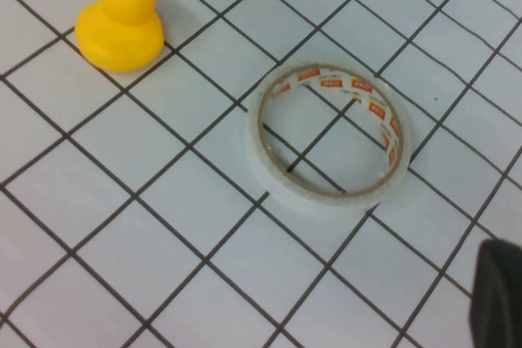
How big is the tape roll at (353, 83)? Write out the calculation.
Actual size ≈ 9.4 cm
Edges: (245, 129), (412, 149)
Size in pixels = √((412 − 245)² + (149 − 129)²) = 168 px
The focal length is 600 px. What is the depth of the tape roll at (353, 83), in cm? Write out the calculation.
Distance = focal length × actual size / size in pixels = 600 × 9.4 / 168 = 33.6 cm
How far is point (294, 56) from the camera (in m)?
0.371
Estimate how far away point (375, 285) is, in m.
0.311
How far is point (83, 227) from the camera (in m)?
0.291
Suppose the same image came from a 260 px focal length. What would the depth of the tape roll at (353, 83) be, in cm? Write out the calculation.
Distance = focal length × actual size / size in pixels = 260 × 9.4 / 168 = 14.5 cm
